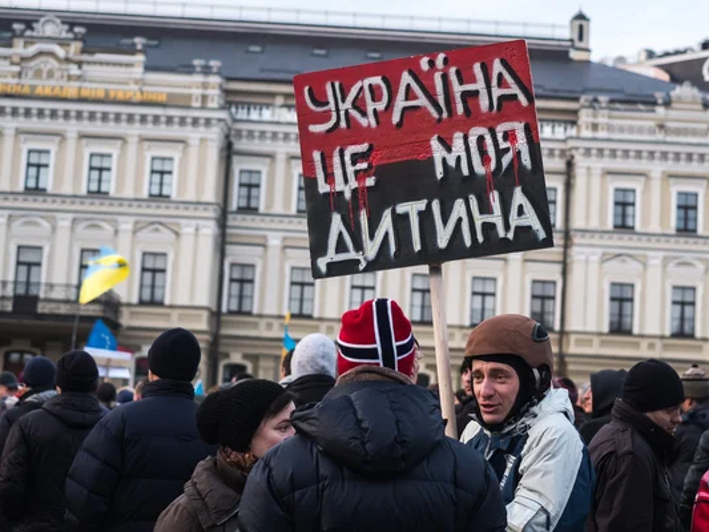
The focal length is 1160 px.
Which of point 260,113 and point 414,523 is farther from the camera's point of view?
point 260,113

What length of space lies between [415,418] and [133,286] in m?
31.4

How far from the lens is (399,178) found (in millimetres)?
5362

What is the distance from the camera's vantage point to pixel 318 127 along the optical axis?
550 centimetres

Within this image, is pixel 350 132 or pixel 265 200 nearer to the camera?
pixel 350 132

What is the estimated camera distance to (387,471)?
300 cm

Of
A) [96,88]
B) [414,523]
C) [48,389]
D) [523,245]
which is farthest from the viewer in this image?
[96,88]

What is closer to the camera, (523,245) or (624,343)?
(523,245)

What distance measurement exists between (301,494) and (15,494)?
11.2ft

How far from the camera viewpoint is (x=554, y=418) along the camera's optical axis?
3.99m

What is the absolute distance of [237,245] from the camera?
35.5m

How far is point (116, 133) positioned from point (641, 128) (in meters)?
15.9

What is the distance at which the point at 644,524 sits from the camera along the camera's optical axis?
484cm

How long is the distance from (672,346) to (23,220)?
19.6 metres

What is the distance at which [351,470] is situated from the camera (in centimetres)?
303

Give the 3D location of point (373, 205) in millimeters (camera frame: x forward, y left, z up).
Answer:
(5396, -86, 281)

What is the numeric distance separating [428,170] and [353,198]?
37 centimetres

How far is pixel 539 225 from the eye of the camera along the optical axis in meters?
5.30

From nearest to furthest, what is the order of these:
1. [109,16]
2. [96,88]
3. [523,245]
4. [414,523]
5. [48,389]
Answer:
[414,523]
[523,245]
[48,389]
[96,88]
[109,16]

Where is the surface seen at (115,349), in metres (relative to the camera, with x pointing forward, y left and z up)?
(22.61, 4.67, -1.62)

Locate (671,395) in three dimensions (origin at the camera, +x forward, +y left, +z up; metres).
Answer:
(5.16, -1.40, -0.57)

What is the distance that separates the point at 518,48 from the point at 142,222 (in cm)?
2949

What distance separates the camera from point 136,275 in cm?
3378
